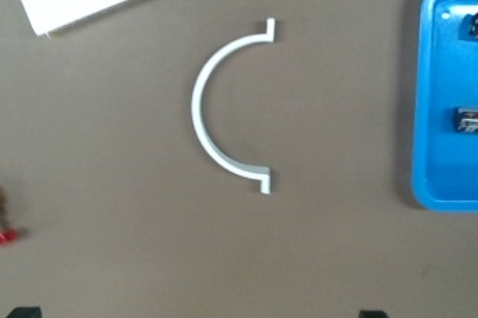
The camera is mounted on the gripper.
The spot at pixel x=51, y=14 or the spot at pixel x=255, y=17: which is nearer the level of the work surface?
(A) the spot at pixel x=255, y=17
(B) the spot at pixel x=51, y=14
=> (A)
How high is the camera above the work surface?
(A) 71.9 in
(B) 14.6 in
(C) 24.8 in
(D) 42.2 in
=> (C)
